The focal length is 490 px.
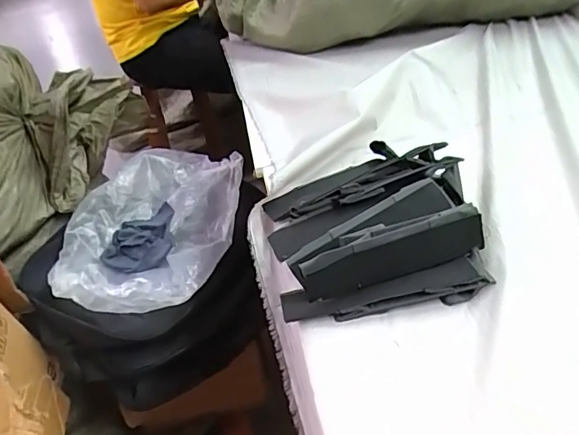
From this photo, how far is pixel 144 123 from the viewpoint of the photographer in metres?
1.301

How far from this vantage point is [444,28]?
1039mm

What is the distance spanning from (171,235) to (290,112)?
348 millimetres

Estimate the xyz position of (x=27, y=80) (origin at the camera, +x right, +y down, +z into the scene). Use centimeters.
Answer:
(-67.8, -35.4, 126.2)

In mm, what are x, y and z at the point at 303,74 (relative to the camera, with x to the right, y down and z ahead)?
(29, -295, 1009)

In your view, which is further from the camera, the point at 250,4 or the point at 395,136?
the point at 250,4

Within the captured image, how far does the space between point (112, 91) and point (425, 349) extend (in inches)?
41.04

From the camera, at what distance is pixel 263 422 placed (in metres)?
1.078

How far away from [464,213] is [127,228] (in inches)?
28.87

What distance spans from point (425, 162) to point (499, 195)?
94 mm

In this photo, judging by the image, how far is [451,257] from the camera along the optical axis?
0.474 meters

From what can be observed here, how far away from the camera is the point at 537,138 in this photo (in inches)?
25.42

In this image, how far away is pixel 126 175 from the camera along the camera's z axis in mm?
1069

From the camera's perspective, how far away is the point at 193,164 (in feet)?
3.611

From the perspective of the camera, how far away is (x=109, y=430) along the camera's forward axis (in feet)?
3.589

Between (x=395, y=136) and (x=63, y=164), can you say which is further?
(x=63, y=164)

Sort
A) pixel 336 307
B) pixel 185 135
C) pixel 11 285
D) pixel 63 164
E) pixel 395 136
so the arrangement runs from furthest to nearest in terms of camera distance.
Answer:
pixel 185 135, pixel 63 164, pixel 11 285, pixel 395 136, pixel 336 307

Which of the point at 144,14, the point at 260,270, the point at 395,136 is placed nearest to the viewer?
the point at 260,270

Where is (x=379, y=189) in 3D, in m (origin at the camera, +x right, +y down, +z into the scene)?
(0.098, -0.031, 0.532)

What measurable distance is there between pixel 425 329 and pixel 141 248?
0.694 meters

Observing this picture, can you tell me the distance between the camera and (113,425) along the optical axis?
3.605 feet

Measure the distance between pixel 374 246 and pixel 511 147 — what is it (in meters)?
0.300

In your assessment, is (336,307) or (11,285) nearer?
(336,307)
